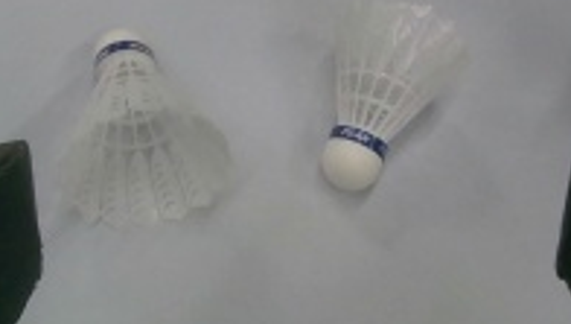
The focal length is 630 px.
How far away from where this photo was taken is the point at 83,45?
0.894ft

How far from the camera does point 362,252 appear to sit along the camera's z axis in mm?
271

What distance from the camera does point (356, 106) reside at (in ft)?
0.887

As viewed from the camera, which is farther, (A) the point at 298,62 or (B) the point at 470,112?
(B) the point at 470,112

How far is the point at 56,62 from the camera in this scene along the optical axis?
26.4cm

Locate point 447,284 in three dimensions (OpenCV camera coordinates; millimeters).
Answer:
(68, 52, 278)

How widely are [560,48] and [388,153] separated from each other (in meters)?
0.146

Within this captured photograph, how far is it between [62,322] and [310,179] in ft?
0.388

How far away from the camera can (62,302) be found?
0.222m

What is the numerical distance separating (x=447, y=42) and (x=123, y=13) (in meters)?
0.146

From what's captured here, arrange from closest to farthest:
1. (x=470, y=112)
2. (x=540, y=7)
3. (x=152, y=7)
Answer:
(x=152, y=7), (x=470, y=112), (x=540, y=7)

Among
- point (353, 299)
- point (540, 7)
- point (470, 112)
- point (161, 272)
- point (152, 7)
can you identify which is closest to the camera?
point (161, 272)

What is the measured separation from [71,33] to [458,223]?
0.638ft

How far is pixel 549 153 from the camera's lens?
33.2 centimetres

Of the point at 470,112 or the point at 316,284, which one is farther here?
the point at 470,112

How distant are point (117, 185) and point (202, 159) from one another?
0.036 m

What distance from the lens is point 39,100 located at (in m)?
0.254

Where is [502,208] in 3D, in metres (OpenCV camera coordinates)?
(0.101, 0.021, 0.306)

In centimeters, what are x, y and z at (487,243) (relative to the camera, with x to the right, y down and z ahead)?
(9.1, 3.6, 29.5)

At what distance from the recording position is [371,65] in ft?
0.889

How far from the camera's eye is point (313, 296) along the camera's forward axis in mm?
255

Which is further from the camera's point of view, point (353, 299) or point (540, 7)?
point (540, 7)
